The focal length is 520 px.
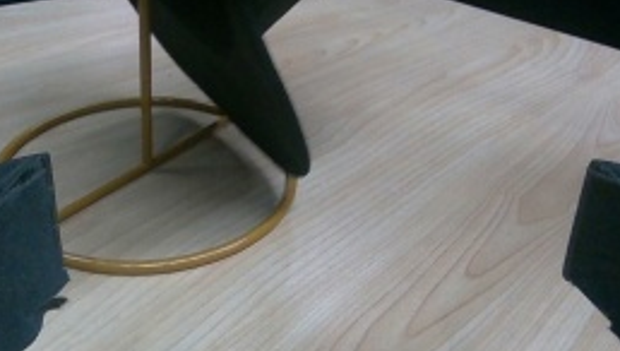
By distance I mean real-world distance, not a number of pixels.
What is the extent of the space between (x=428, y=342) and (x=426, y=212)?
85mm

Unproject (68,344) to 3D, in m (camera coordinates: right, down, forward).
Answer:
(-0.088, 0.062, 0.183)

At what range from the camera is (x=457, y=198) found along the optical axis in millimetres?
293

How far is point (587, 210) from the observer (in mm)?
90

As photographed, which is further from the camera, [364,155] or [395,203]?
[364,155]

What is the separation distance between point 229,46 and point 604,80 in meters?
0.400

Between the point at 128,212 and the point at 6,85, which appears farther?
the point at 6,85

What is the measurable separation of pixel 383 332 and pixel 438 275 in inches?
1.82

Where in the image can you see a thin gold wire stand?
(147, 164)

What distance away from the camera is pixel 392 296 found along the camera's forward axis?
0.225 metres

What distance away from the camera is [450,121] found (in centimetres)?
37.2

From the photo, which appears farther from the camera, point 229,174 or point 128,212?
point 229,174

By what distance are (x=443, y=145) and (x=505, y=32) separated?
11.35 inches

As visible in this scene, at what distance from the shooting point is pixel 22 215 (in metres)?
0.073

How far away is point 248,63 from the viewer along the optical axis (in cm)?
19.7

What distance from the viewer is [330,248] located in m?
0.246

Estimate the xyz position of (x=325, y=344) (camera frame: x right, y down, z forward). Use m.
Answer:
(0.005, 0.064, 0.200)

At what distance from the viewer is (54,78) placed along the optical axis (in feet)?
1.174
